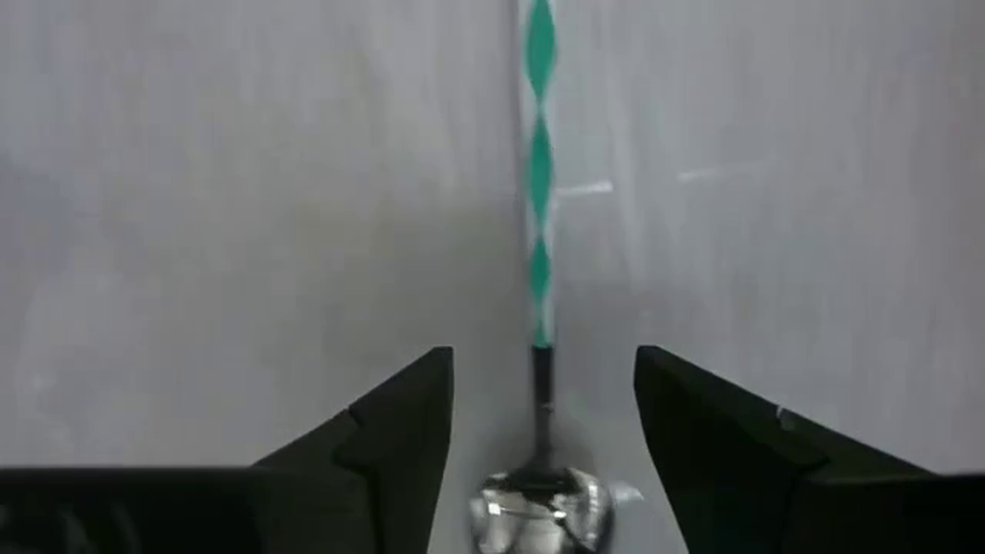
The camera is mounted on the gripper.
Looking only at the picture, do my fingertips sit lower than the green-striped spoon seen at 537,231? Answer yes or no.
Yes.
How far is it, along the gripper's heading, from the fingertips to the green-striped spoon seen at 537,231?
About 0.033 m.
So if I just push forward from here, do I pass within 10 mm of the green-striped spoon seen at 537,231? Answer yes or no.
No.
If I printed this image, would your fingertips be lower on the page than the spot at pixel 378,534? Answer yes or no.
No.
